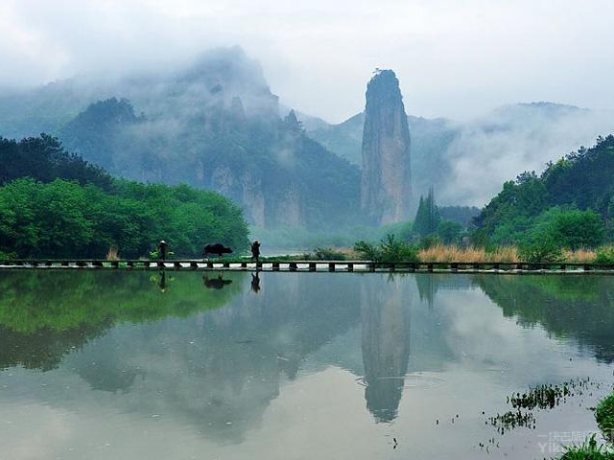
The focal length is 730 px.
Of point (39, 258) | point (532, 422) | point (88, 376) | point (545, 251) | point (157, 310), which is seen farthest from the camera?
point (39, 258)

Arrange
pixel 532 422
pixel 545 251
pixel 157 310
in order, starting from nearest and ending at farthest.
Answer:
pixel 532 422
pixel 157 310
pixel 545 251

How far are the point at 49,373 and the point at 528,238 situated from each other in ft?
214

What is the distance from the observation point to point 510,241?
79865 mm

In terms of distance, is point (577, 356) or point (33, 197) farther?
point (33, 197)

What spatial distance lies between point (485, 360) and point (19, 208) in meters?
45.2

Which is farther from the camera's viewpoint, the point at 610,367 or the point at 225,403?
the point at 610,367

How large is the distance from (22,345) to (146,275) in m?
20.9

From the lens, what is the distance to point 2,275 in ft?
120

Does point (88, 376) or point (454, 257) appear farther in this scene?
point (454, 257)

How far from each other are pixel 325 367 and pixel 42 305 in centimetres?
1311

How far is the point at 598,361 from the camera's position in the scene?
569 inches

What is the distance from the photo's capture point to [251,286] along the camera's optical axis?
104 ft

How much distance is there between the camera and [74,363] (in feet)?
46.4

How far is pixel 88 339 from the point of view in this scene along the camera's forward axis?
17.0 meters

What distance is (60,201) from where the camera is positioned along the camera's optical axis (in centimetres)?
5519

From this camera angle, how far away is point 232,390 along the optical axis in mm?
12065

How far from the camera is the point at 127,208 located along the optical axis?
61.5 meters

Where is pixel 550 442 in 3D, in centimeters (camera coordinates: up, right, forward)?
(-273, 312, 939)

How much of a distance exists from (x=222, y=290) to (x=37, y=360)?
47.1 feet

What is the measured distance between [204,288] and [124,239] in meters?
32.0

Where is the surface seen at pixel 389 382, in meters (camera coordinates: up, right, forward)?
(-2.70, 1.44, 12.82)

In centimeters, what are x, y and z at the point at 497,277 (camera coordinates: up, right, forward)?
(-235, 941, 3609)
